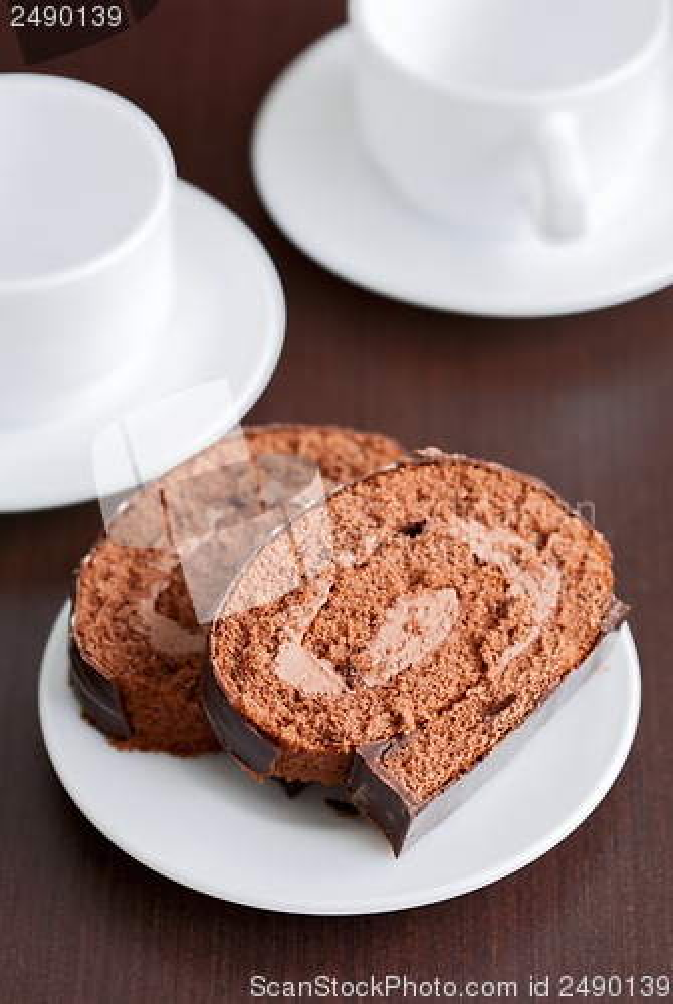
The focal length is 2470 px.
Input: Tell me the width of the chocolate cake slice near 408,635 in the real world.
(A) 38 centimetres
(B) 10 centimetres
(C) 20 centimetres
Output: B
Input: ok so the cup handle and the white saucer near 310,834, which one is further away from the camera in this shot
(A) the white saucer
(B) the cup handle
Output: B
Input: Please check if the cup handle's width goes beyond 3 centimetres.
(A) No
(B) Yes
Output: A
